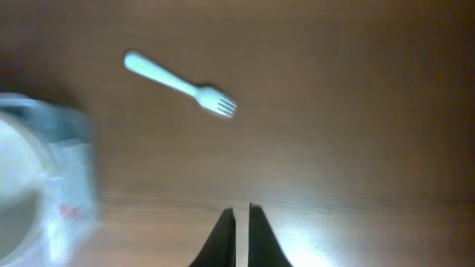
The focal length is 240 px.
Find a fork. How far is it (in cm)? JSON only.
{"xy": [182, 84], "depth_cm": 32.2}
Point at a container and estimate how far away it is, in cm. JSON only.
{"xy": [51, 200], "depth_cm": 25.4}
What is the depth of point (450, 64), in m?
0.332
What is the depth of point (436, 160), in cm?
34.1
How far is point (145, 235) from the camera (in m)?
0.338
